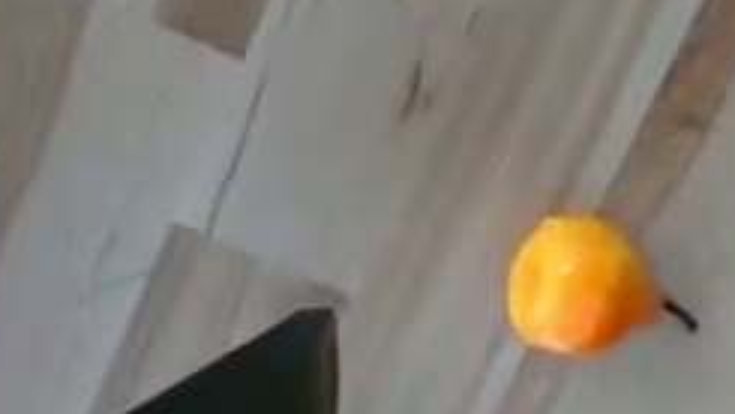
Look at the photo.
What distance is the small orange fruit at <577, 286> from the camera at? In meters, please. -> 0.207 meters
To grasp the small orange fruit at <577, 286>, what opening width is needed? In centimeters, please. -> 3.4 centimeters
